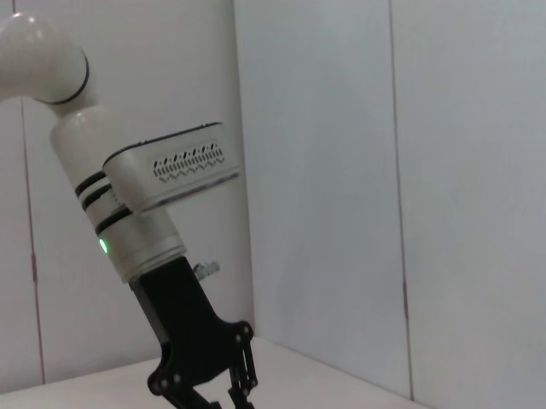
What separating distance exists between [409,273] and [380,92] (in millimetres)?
234

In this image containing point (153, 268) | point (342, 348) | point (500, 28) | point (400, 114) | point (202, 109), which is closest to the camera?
point (153, 268)

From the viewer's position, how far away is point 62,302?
0.845m

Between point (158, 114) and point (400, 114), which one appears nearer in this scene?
point (400, 114)

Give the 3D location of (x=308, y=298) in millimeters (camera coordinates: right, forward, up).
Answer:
(48, 843, -151)

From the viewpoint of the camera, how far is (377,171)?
678 millimetres

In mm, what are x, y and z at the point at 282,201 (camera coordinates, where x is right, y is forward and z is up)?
(7, 889, 8)

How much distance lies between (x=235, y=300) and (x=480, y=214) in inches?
22.52

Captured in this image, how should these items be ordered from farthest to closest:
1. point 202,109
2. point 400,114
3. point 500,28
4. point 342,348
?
point 202,109
point 342,348
point 400,114
point 500,28

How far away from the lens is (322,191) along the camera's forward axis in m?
0.788

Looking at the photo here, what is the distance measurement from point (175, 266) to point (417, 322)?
0.376 m

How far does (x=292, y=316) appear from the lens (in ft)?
2.920

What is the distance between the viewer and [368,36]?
67.5 cm

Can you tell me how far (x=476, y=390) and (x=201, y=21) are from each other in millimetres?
760

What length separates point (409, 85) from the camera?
2.036ft

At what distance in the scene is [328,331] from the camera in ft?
2.629

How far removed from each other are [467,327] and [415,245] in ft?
0.364

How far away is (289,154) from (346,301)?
26.1 centimetres

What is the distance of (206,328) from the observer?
375 millimetres

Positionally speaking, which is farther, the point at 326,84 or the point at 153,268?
the point at 326,84

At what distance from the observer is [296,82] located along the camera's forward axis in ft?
2.710

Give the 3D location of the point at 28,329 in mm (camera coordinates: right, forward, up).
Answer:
(-393, 819, -194)
